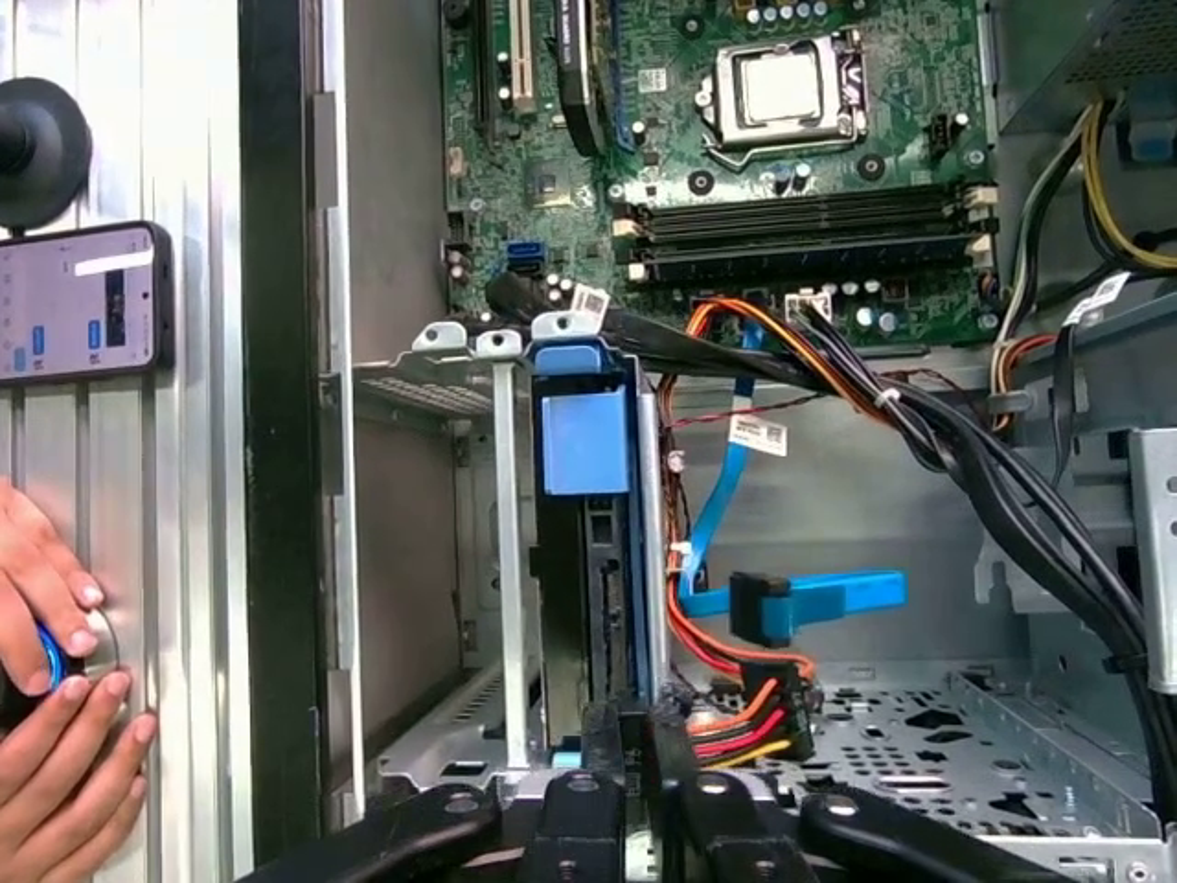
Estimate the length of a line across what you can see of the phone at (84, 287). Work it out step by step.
Actual size ≈ 7.9 cm
Edges: (80, 228), (91, 377)
Size in the image = sqrt((91 - 80)^2 + (377 - 228)^2) = 149 px
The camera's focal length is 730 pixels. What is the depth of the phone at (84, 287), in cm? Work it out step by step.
Depth = focal length * actual size / size in the image = 730 * 7.9 / 149 = 38.7 cm
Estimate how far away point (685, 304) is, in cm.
32.6
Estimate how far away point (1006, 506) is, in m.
0.213
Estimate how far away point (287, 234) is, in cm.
18.6
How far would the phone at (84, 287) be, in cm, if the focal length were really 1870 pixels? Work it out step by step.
Depth = focal length * actual size / size in the image = 1870 * 7.9 / 149 = 99.1 cm
